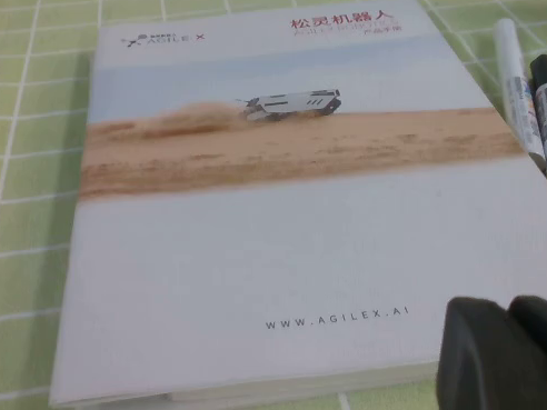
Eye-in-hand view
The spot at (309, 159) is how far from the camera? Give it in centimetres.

32.8

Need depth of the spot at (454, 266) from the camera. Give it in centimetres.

27.5

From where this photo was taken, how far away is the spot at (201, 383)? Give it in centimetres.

23.4

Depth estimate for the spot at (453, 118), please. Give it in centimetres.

35.3

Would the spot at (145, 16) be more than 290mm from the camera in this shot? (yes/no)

yes

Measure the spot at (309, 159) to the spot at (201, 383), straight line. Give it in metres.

0.133

